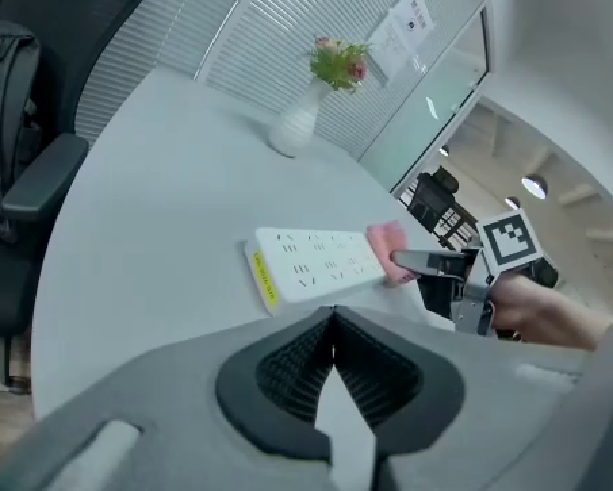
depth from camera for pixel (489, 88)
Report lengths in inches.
49.9
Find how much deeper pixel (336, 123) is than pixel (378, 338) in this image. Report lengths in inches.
35.4
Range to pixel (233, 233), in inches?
8.6
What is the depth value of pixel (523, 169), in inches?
102.1
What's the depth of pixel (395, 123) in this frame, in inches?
46.1
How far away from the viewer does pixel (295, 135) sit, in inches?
17.4
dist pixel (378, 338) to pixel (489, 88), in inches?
111.9
